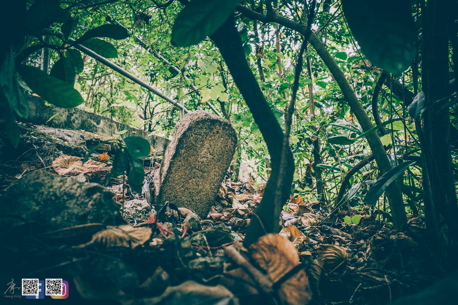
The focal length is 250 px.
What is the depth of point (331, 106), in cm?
199.2
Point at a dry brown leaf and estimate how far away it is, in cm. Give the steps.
Position in the image: (120, 237)
Endpoints: (74, 246), (152, 232)
Size in pixels = sqrt((152 - 74)^2 + (246 - 232)^2) = 79 px
True size ≈ 18.5 cm
Depth = focal length * true size / size in pixels = 250 * 18.5 / 79 = 58.5 cm
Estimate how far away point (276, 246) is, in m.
0.550
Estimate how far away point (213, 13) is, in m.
0.509
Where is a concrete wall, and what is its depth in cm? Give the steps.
Position in the image: (83, 121)
Endpoints: (30, 108), (168, 142)
Size in pixels = sqrt((168 - 30)^2 + (142 - 108)^2) = 142 px
True size ≈ 102.1 cm
Depth = focal length * true size / size in pixels = 250 * 102.1 / 142 = 179.8 cm
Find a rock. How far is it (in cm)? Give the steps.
Position in the image: (196, 162)
Endpoints: (177, 206), (214, 114)
Size in pixels = sqrt((214 - 177)^2 + (206 - 114)^2) = 99 px
True size ≈ 48.9 cm
Depth = focal length * true size / size in pixels = 250 * 48.9 / 99 = 123.5 cm
